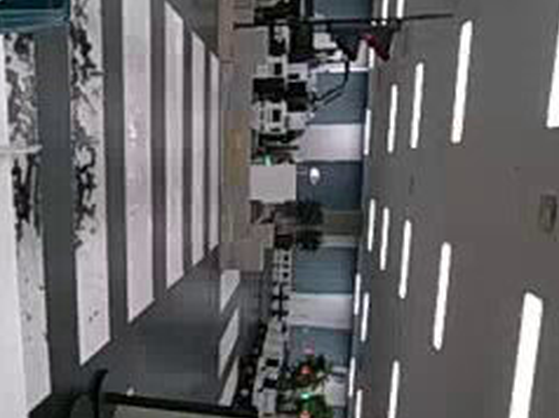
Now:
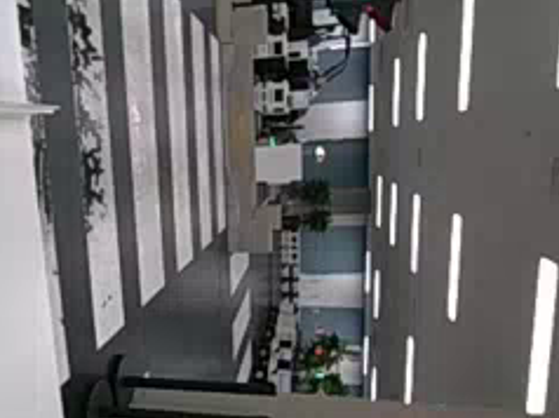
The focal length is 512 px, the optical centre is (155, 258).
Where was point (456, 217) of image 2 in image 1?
[446, 246]
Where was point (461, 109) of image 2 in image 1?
[454, 140]
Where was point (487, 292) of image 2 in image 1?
[473, 323]
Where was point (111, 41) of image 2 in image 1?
[111, 57]
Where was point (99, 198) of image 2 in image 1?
[91, 213]
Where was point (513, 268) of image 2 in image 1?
[499, 301]
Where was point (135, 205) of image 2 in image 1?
[126, 221]
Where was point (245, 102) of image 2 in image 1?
[242, 120]
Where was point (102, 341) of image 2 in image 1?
[86, 356]
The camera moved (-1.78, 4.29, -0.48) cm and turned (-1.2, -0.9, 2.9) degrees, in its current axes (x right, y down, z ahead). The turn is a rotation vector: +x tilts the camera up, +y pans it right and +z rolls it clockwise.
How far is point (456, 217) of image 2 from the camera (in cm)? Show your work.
In image 1: (446, 246)
Lens distortion: small
Without the rotation = (446, 246) rotated by (1.2, 0.9, -2.9) degrees = (456, 220)
Disparity in y = 220 - 217 = 3 px, too small to triangulate
Depth by eye ≈ 584.2 cm
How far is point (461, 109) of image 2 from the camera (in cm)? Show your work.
In image 1: (454, 140)
Lens distortion: small
Without the rotation = (454, 140) rotated by (1.2, 0.9, -2.9) degrees = (460, 112)
Disparity in y = 112 - 109 = 3 px, too small to triangulate
Depth by eye ≈ 568.6 cm
